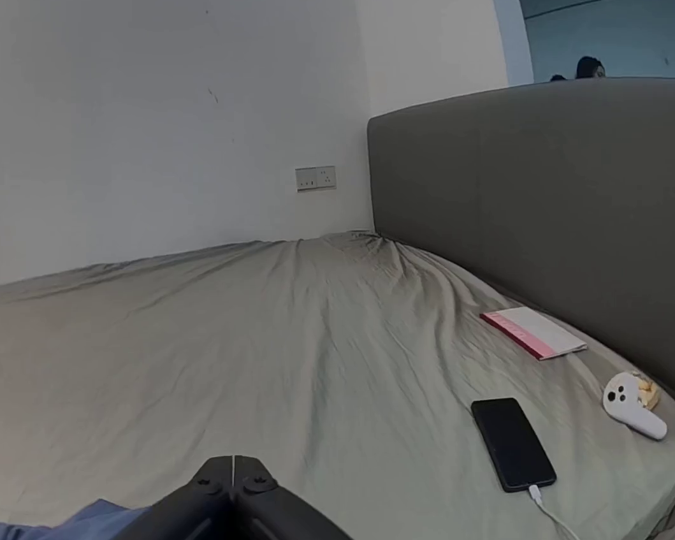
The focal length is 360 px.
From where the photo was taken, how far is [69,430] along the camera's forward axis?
399mm

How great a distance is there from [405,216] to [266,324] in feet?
2.61

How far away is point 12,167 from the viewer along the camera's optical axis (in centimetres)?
107.5

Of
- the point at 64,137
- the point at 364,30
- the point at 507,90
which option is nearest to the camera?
the point at 507,90

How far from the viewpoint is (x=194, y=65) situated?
126.3cm

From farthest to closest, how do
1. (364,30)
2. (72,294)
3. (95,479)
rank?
(364,30) → (72,294) → (95,479)

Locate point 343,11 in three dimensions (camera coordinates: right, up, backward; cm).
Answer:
(10.6, 115.9, -139.8)

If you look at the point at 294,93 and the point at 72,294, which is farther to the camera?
the point at 294,93

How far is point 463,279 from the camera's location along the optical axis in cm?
99.3

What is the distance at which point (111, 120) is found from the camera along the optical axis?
1.20 metres

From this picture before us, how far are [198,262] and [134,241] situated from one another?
364 millimetres

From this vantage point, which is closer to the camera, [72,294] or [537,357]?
[537,357]

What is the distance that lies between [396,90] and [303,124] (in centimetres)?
41.5

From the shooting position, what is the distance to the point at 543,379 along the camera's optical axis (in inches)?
21.67

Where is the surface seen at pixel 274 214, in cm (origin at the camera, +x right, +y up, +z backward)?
(-26.3, 24.0, -153.1)

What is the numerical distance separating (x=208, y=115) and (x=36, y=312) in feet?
3.30

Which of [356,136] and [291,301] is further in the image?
[356,136]

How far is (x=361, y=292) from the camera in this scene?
93.7 centimetres

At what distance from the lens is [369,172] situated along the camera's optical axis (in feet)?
5.23

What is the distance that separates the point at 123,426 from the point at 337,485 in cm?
32.2

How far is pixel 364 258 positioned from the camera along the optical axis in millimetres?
1231

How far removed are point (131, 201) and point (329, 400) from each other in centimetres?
124.8

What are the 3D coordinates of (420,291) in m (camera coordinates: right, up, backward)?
(0.217, -0.052, -0.932)
